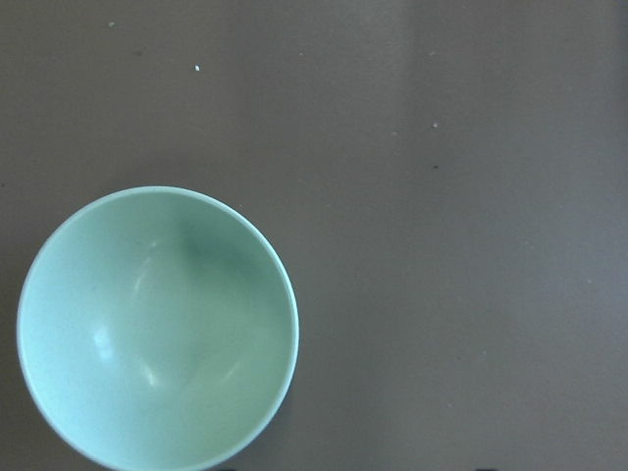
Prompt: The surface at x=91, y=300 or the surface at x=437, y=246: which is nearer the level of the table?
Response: The surface at x=437, y=246 is lower.

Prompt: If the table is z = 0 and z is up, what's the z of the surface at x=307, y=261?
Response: Its height is 0.000 metres.

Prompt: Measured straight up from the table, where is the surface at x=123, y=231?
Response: Its height is 0.028 metres.

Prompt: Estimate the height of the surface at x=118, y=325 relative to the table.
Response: It's 0.017 metres up.

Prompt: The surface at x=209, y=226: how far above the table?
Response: Its height is 0.023 metres.

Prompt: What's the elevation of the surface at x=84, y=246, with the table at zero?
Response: Its height is 0.035 metres.

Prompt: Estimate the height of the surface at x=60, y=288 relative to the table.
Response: It's 0.037 metres up.

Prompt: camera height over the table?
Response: The camera is at 0.245 metres.

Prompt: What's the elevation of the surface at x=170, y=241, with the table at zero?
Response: It's 0.016 metres up.

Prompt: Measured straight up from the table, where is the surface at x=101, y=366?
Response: Its height is 0.025 metres.

